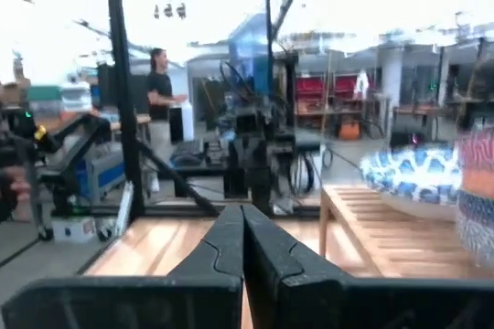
Q: State whether the patterned bowl @ column 479, row 214 appears left or right of the gripper.
A: Right.
Q: How far does the arm still need to advance before the fingertips are even with the patterned bowl @ column 479, row 214?
A: About 4.9 inches.
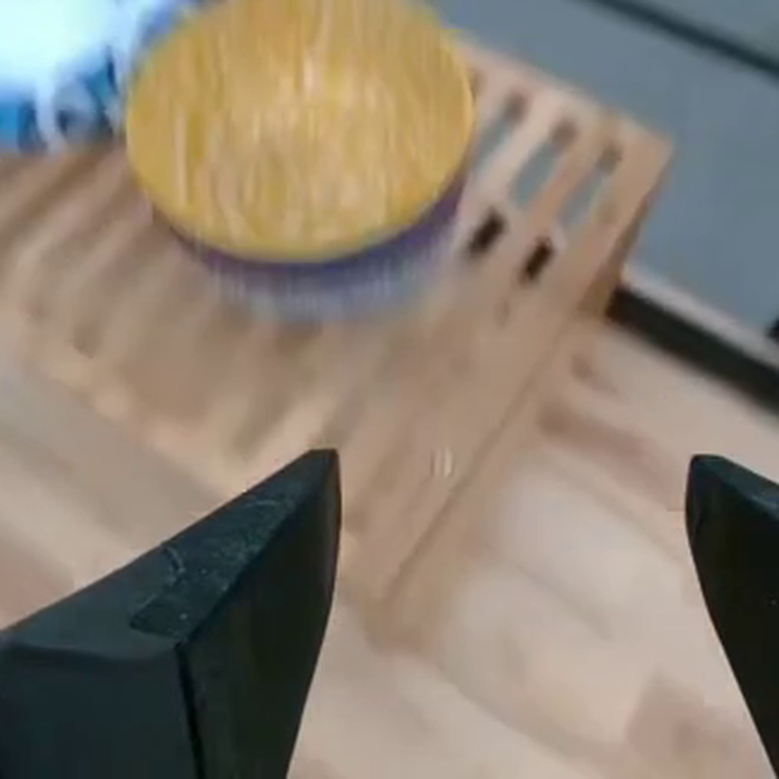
Q: State whether the patterned bowl @ column 302, row 101 appears left or right of the gripper.
A: Left.
Q: How far does the arm still need to advance before the fingertips are even with the patterned bowl @ column 302, row 101?
A: About 7.7 inches.
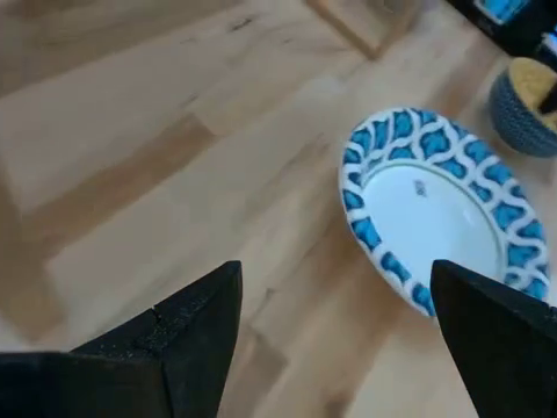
Q: State whether the wide blue-and-white patterned bowl @ column 435, row 203 appears left or right of the gripper.
A: Right.
Q: How far does the arm still need to advance before the fingertips are even with the wide blue-and-white patterned bowl @ column 435, row 203?
A: About 8.7 inches.
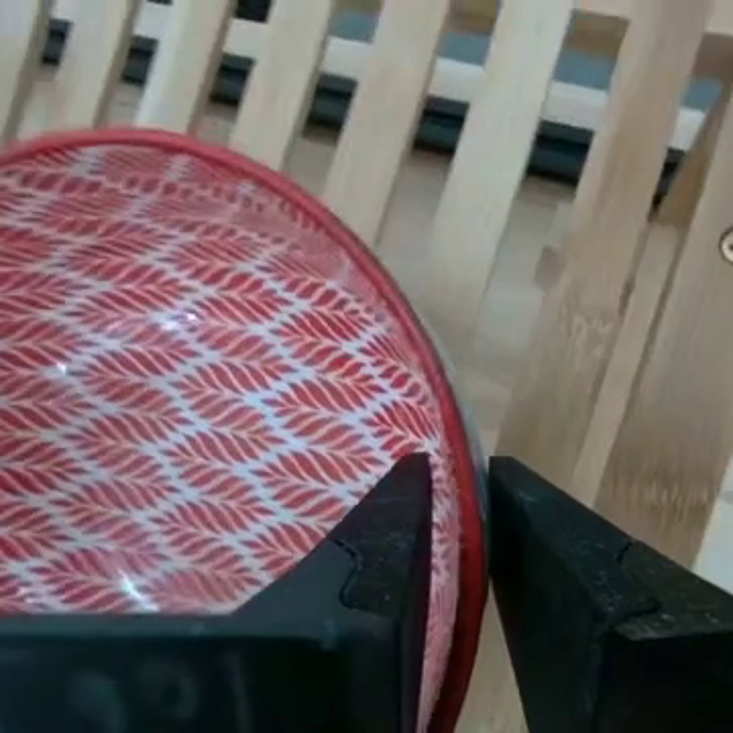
Q: State whether the patterned bowl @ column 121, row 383 appears left or right of the gripper.
A: Left.
Q: How far does the arm still need to advance before the fingertips are even with the patterned bowl?
A: About 1.4 inches.
